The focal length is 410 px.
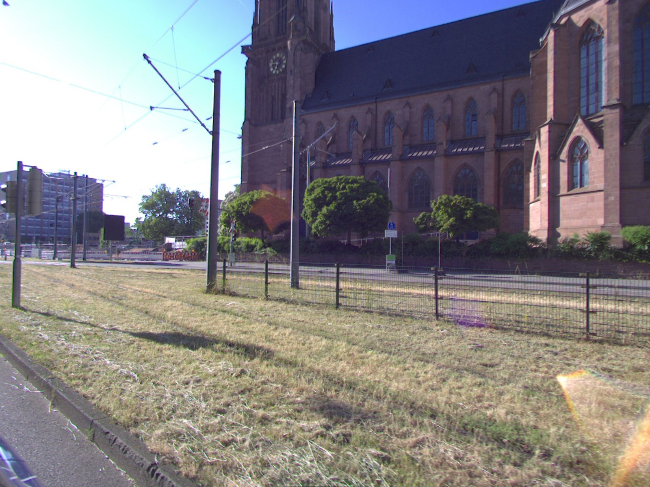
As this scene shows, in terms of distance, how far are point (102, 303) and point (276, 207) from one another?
33287mm

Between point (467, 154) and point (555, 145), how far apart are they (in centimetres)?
1128

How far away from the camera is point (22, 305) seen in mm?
9116

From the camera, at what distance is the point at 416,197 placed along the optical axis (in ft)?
152

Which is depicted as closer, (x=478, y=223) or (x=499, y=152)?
(x=478, y=223)

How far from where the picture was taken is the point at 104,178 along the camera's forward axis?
32.8m

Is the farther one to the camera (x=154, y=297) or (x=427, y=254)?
(x=427, y=254)

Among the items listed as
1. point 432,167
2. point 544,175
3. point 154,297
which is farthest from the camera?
point 432,167

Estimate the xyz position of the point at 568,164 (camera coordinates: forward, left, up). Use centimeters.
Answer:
(3172, -1885, 594)

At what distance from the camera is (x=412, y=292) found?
576 inches

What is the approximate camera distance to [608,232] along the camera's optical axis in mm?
24811

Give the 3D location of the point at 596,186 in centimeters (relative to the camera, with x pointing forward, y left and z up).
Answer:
(2975, -1965, 401)

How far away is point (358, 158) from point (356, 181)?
12.9 metres

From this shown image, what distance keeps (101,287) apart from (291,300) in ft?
24.8

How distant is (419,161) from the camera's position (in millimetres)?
46061

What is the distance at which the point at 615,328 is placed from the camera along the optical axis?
7.88m

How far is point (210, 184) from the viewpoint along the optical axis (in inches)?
531

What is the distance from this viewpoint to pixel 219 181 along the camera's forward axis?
13836mm

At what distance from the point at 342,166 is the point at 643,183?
30.1 meters

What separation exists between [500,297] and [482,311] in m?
3.89

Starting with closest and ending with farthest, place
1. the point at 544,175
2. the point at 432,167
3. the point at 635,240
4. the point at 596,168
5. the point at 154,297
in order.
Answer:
1. the point at 154,297
2. the point at 635,240
3. the point at 596,168
4. the point at 544,175
5. the point at 432,167

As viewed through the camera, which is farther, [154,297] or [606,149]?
[606,149]

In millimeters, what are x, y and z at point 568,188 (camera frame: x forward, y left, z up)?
(31695, -18816, 4146)
